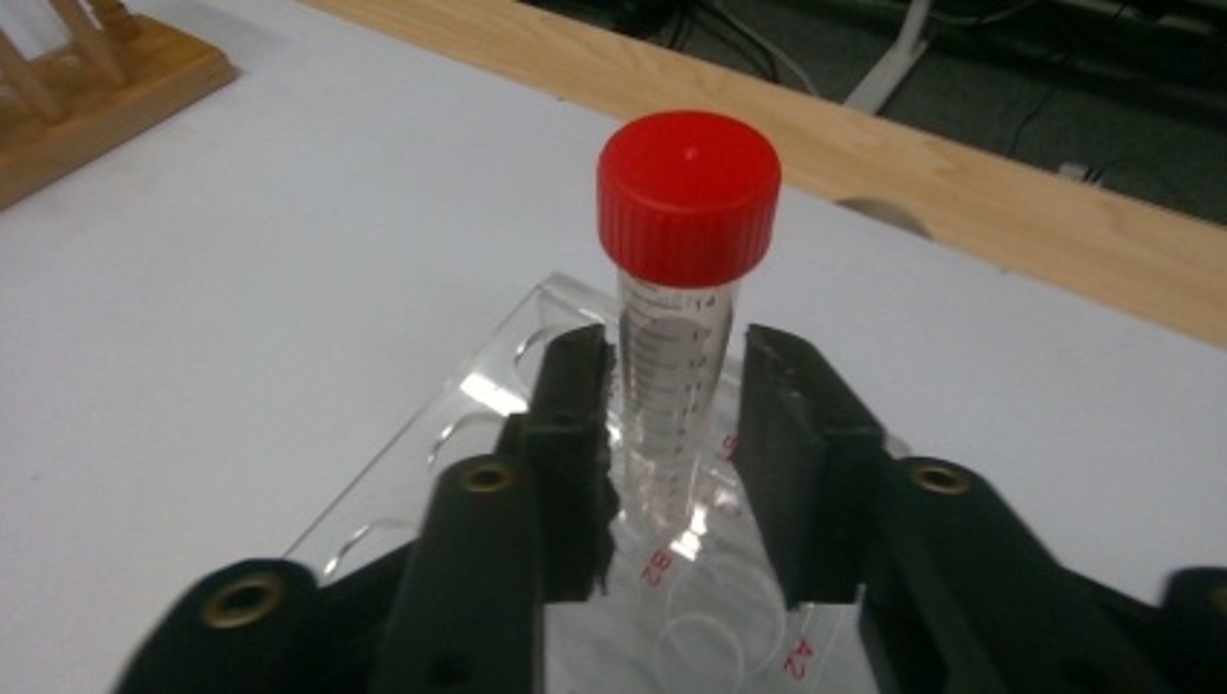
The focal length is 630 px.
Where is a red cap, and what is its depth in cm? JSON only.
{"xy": [687, 172], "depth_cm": 5.7}
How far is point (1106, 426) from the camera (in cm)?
19.2
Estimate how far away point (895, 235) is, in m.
0.242
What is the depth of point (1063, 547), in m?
0.170
